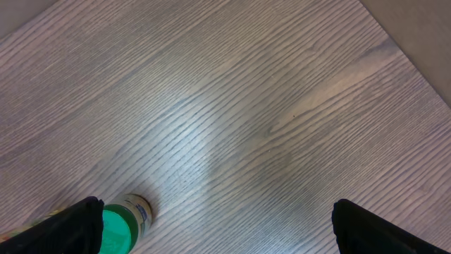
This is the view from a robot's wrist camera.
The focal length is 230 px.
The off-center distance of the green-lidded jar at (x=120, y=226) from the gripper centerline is 11.8 centimetres to the left.
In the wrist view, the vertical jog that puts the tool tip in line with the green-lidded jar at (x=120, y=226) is 14.1 centimetres down.
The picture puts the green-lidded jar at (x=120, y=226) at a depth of 26.0 centimetres.
